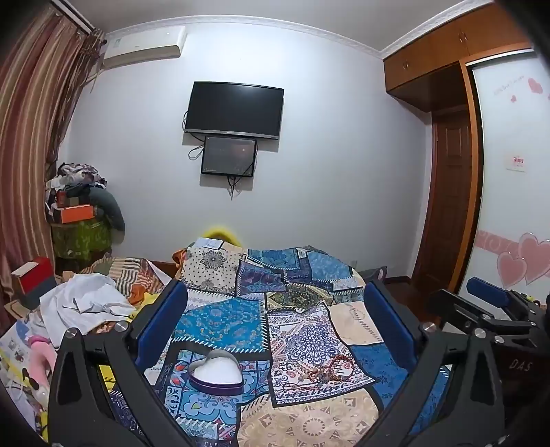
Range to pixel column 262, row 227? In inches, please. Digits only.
67.8
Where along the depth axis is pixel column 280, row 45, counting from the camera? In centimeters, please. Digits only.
142.3
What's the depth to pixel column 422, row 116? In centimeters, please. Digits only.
179.9
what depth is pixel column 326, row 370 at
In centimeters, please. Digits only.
30.9
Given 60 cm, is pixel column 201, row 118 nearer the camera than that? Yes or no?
no
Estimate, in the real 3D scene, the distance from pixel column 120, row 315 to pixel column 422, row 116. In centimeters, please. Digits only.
304.9
